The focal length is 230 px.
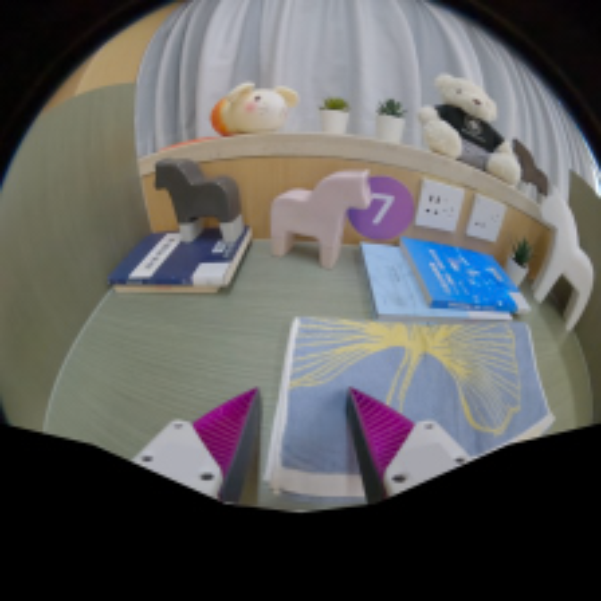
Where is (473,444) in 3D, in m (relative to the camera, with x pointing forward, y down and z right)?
(0.135, 0.133, 0.159)

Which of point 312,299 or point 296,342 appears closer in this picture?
point 296,342

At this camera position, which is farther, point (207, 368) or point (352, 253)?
point (352, 253)

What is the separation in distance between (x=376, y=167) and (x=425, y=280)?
18.9 cm

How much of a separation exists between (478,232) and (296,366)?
41.8 centimetres

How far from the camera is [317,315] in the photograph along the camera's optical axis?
0.280 m

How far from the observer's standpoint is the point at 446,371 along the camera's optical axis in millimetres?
201

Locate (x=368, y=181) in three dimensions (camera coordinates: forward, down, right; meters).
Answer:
(0.330, -0.189, 0.108)

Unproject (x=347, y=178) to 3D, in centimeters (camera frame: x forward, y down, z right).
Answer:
(25.7, -14.9, 5.7)

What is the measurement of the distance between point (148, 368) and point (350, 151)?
1.314ft

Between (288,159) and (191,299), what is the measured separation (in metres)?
0.256

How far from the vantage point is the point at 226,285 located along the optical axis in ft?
1.057

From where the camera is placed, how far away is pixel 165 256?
33.3 centimetres

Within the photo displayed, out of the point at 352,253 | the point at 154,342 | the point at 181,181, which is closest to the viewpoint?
the point at 154,342

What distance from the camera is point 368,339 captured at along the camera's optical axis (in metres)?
0.243

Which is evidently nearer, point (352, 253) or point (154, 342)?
point (154, 342)

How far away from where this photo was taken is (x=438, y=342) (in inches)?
9.14

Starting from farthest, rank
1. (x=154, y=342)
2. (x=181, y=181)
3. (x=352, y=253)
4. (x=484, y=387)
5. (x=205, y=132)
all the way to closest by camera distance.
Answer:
(x=205, y=132) > (x=352, y=253) > (x=181, y=181) > (x=154, y=342) > (x=484, y=387)

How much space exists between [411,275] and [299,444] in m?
0.275

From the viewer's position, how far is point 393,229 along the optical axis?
377 mm

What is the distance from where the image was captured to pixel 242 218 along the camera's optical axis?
0.391 meters

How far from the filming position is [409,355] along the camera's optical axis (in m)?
0.222

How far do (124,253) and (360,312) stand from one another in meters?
0.428
